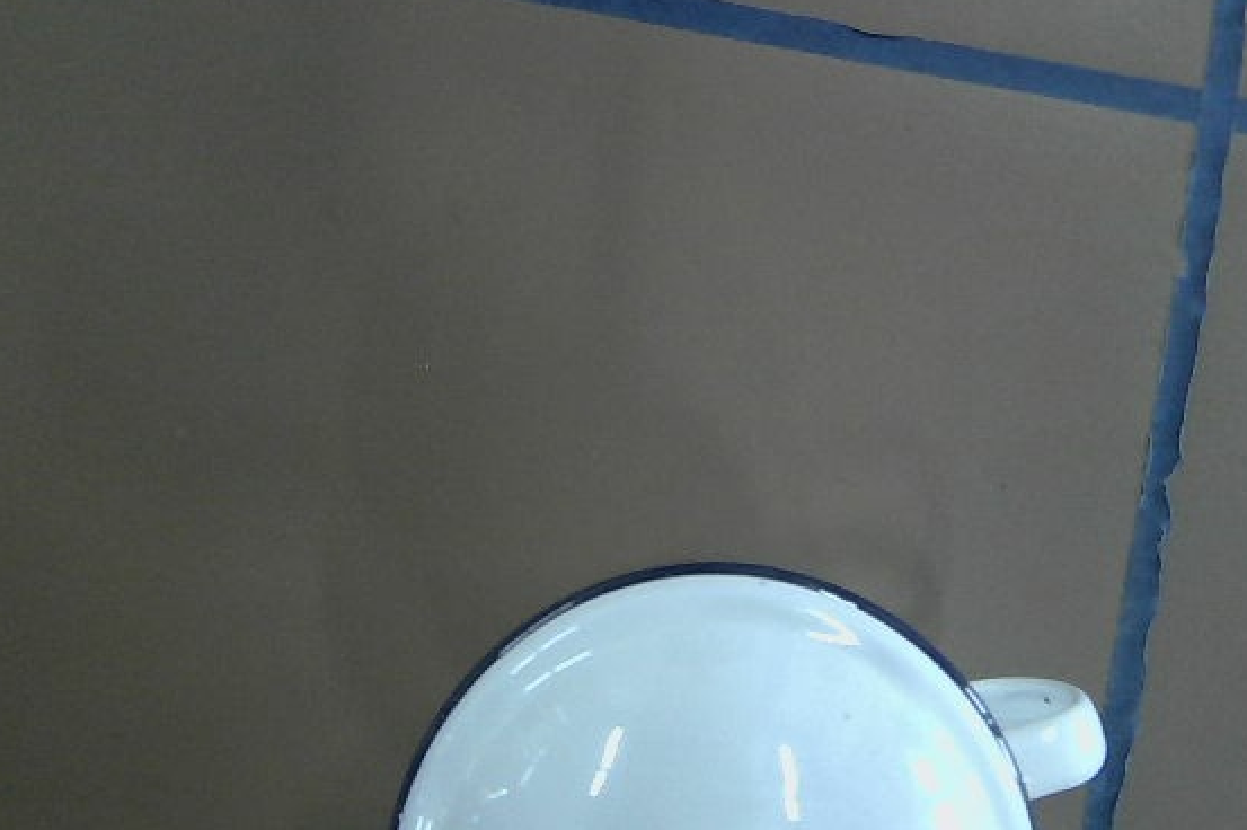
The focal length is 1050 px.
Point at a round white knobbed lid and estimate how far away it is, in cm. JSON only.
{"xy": [713, 788], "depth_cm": 16.9}
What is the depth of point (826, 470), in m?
0.28
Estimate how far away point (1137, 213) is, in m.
0.28
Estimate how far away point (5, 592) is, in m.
0.28
